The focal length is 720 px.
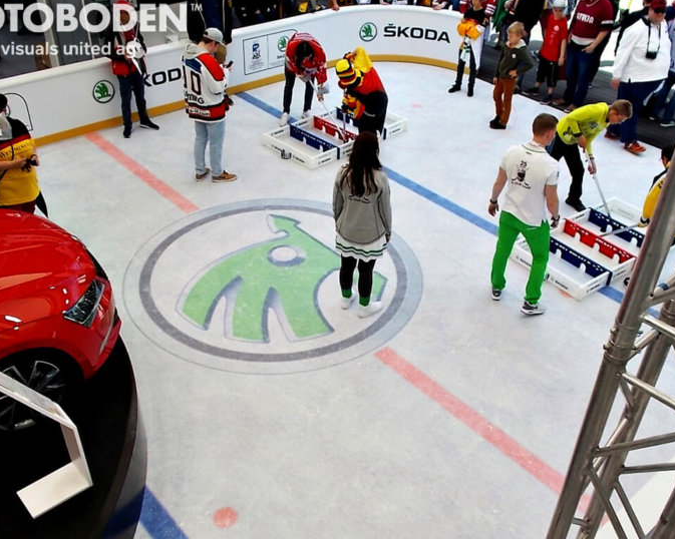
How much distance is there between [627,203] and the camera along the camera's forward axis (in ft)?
26.8

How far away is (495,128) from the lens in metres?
9.96

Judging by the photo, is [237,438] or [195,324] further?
[195,324]

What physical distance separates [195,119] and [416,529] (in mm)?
5075

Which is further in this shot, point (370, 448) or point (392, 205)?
point (392, 205)

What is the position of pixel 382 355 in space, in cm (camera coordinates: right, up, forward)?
(37, -70, 587)

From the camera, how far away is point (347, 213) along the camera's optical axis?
560 centimetres

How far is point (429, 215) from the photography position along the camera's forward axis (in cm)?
787

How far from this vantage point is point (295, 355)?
19.2ft

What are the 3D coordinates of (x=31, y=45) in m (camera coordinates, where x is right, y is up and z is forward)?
(-5.17, 3.78, 12.32)

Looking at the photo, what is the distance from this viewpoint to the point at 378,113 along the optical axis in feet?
27.3

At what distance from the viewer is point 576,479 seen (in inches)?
111

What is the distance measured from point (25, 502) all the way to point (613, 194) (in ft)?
23.3

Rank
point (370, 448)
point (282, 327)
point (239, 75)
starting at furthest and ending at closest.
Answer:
1. point (239, 75)
2. point (282, 327)
3. point (370, 448)

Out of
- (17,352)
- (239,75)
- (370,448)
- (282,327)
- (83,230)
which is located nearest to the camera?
(17,352)

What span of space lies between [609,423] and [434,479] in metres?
1.49

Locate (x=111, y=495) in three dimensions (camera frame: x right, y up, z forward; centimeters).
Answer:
(-130, -130, 408)

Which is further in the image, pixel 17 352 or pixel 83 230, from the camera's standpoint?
pixel 83 230

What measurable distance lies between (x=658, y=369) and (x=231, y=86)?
9041mm

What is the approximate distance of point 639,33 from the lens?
8.96 m

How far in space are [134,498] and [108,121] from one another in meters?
6.56

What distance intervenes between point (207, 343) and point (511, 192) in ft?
9.04

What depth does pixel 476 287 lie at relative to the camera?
6.72 metres
